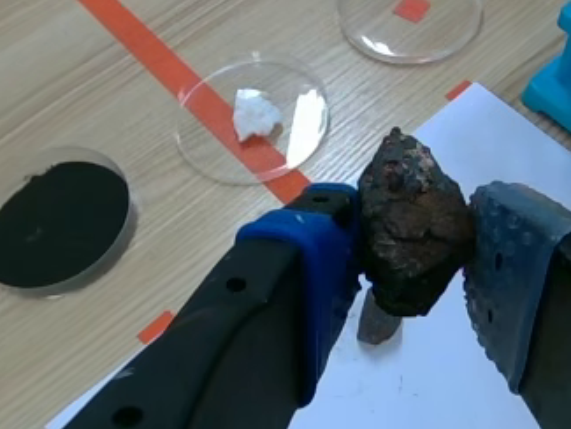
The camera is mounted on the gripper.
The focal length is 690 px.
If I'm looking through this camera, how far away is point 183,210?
Estimated at 37.9cm.
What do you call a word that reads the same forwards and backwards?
A palindrome
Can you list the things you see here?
Gripper, rocks, round clear dishes, black powder, white paper, orange tape, a blue object
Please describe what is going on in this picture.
A black gripper with blue fingertips holds a dark, rough rock above a sheet of white paper on a wooden surface, with round dishes nearby.
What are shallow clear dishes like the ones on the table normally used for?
They are normally used to hold small samples or materials.
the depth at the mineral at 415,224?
The camera is 13.6cm from the mineral at 415,224.
